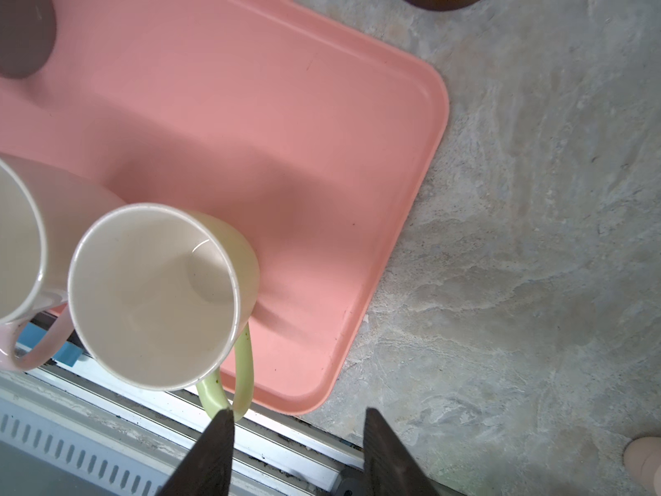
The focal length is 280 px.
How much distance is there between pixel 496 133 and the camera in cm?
23.3

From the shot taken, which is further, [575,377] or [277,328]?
[575,377]

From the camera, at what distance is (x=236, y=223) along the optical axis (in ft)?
0.715

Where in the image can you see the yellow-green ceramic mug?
[149,296]

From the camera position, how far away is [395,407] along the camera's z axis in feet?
0.796

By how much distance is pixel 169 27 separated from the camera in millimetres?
204

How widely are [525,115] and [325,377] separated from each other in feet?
0.791

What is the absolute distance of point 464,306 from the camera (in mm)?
240

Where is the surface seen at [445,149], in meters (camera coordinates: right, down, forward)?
(0.084, -0.069, 0.230)

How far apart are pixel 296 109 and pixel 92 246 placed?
0.162 metres

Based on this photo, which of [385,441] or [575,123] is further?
[575,123]

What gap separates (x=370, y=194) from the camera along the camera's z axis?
0.737 feet

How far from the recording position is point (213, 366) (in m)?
0.121

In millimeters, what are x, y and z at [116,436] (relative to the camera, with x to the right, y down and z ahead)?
(-195, 160, 219)

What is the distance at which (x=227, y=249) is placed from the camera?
120 millimetres

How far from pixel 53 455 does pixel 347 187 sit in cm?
35.1

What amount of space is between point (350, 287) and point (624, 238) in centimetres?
20.8

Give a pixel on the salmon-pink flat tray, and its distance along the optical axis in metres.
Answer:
(296, 129), 0.217 metres
